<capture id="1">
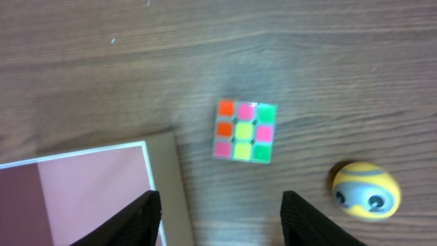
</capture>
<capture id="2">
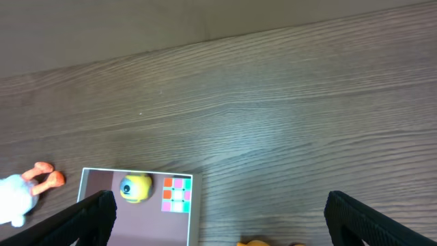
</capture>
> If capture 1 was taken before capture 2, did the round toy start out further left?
No.
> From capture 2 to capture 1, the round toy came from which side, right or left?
Left.
